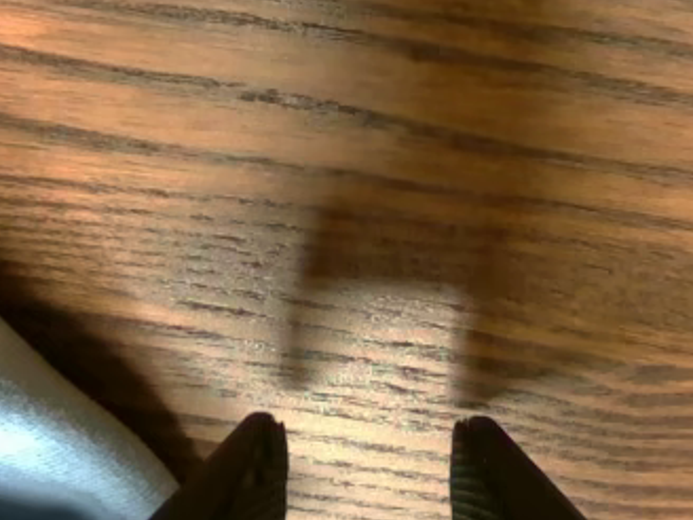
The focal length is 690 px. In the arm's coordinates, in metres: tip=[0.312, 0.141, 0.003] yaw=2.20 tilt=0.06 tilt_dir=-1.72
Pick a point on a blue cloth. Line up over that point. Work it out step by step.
Blue cloth: at (26, 485)
Where the gripper would land: (368, 397)
Gap right in the picture ≈ -0.053 m
Gap up in the picture ≈ -0.013 m
Picture right, in the arm's axes = (cos(yaw), sin(yaw)) = (cos(2.20), sin(2.20)) = (-0.589, 0.808)
Picture up, in the arm's axes = (-sin(yaw), cos(yaw)) = (-0.808, -0.589)
Move = gap right · picture right + gap up · picture up = -0.053 · (-0.589, 0.808) + (-0.013) · (-0.808, -0.589) = (0.042, -0.035) m
New position = tip + move = (0.312, 0.141) + (0.042, -0.035) = (0.354, 0.106) m
Length of the move = √(0.042² + (-0.035)²) = 0.055 m
Lined up before the move (within 0.02 m)? 0.055 ≥ 0.02, so no
